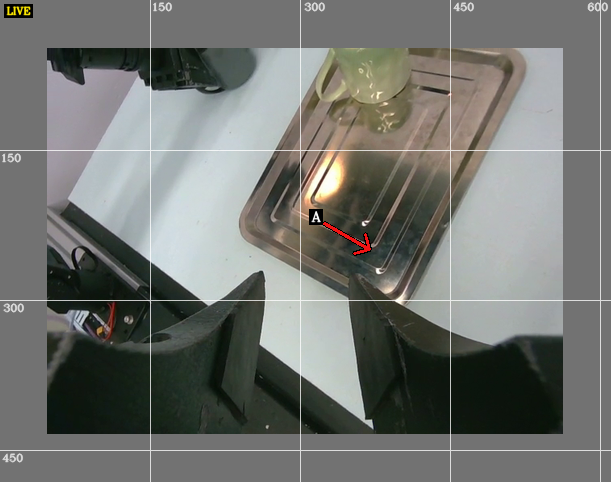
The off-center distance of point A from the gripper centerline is 2.9 inches right.
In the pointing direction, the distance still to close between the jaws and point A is 5.9 inches.
